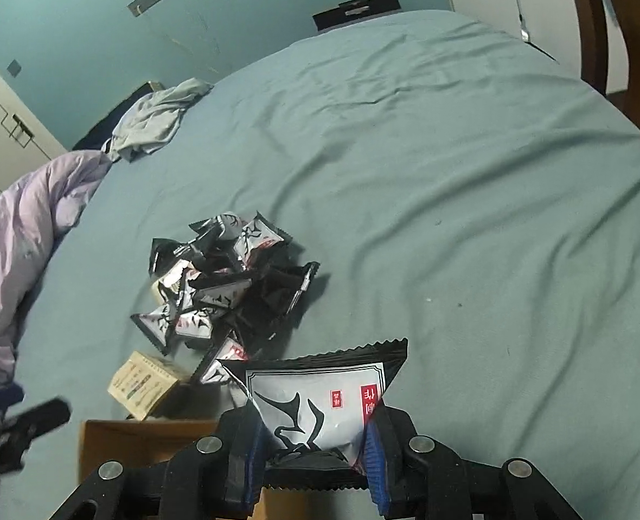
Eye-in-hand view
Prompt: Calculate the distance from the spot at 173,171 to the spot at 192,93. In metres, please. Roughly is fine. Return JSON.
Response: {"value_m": 0.35}

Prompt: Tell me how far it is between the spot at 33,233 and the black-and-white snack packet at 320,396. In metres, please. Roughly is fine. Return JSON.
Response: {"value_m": 0.84}

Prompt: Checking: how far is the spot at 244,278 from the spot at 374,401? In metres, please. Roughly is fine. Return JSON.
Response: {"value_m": 0.20}

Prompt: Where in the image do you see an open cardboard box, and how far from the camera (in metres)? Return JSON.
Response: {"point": [120, 445], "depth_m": 0.24}

